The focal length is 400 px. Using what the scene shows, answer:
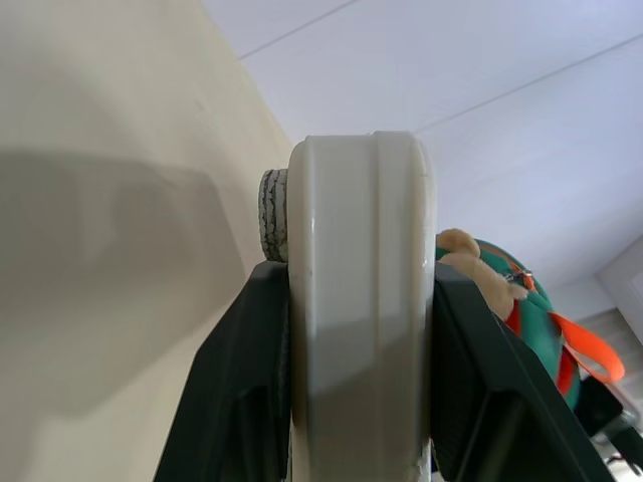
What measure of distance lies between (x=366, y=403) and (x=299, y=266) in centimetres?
2.7

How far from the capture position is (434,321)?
71 mm

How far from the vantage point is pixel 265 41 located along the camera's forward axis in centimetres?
57.2

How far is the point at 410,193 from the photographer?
0.071m

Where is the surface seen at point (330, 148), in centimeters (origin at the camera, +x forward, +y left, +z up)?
(7.3, -0.1, 1.7)

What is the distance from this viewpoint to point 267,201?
3.30 inches

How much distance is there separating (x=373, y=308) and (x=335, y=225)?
0.053ft

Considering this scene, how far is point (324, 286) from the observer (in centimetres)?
7.0

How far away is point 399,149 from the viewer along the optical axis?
72 millimetres

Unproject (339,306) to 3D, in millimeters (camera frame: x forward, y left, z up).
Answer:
(69, -3, -11)

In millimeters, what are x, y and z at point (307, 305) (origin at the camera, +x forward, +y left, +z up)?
(70, 2, -11)

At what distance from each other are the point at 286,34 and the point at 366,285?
0.592 meters

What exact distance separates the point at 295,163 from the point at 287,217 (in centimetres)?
1.0

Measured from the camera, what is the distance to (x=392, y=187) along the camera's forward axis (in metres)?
0.071

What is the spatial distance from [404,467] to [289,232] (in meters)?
0.047

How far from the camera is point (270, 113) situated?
1.796ft

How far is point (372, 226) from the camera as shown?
0.232 feet

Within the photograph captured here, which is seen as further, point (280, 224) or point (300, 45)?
point (300, 45)

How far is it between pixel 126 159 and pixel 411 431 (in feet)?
0.560

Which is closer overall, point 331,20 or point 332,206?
point 332,206

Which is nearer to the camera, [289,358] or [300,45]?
[289,358]
